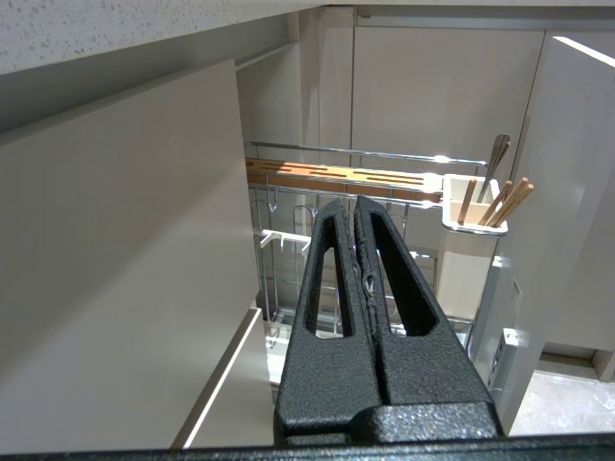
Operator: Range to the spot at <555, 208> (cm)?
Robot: about 50.7 cm
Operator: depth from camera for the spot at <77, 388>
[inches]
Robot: about 11.5 in
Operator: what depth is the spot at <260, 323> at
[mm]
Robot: about 654 mm
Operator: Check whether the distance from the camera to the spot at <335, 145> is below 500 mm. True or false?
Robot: false
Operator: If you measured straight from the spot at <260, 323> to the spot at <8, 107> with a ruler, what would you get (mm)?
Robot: about 475 mm
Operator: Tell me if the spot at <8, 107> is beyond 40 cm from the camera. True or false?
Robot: false
